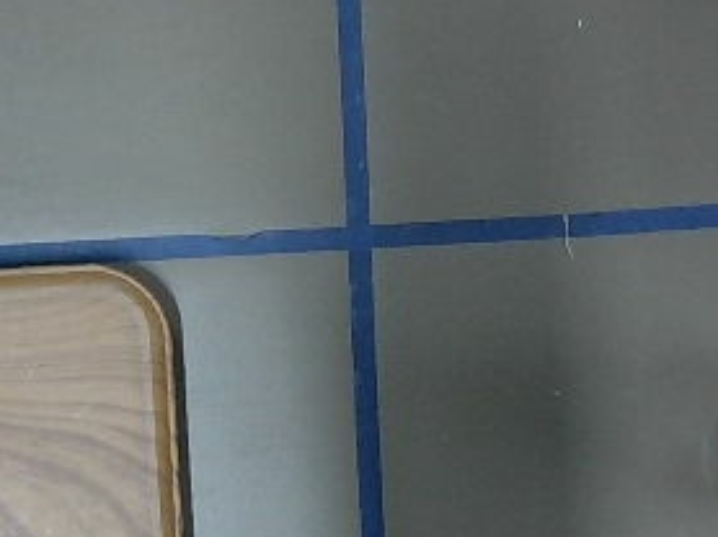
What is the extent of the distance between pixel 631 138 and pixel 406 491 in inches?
7.01

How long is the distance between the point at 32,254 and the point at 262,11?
0.464ft

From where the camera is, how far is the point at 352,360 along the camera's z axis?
0.51 metres

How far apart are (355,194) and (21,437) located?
0.18 m

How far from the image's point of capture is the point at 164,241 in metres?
0.50

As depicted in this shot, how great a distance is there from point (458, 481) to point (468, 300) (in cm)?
7.8

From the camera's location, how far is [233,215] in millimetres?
504

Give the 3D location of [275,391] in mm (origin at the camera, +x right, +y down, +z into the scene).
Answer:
(-36, 53, 511)

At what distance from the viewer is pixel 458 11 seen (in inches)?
19.89

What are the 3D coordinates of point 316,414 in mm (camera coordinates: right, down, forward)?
(-19, 63, 513)

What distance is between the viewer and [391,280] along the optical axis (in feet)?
1.68

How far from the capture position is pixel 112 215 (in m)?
0.50

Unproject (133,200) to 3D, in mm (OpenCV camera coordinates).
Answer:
(-96, -29, 500)

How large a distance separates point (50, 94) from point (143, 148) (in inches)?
1.78

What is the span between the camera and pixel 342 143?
1.658 ft

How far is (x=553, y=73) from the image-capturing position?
1.674ft

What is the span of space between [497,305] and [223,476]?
5.44 inches

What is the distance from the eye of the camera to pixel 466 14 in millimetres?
505
